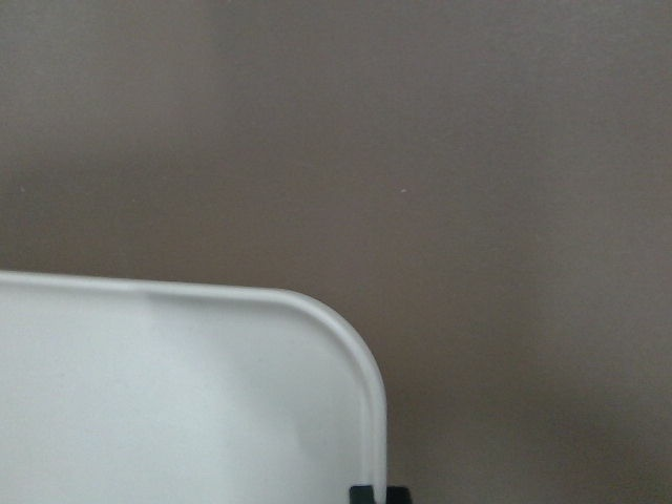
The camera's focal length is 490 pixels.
depth of the surface at (15, 234): 29.1 centimeters
true distance the surface at (549, 356) to the surface at (484, 179): 8.5 centimeters
the surface at (15, 234) to the surface at (335, 245) dist: 20.0 centimeters
depth of the surface at (397, 98): 22.0 centimeters
estimated depth of the surface at (240, 483): 21.0 centimeters
the surface at (315, 127) distance from the surface at (397, 98): 4.1 centimeters
estimated depth of the surface at (335, 245): 23.8 centimeters
the surface at (315, 127) observed depth: 23.2 centimeters
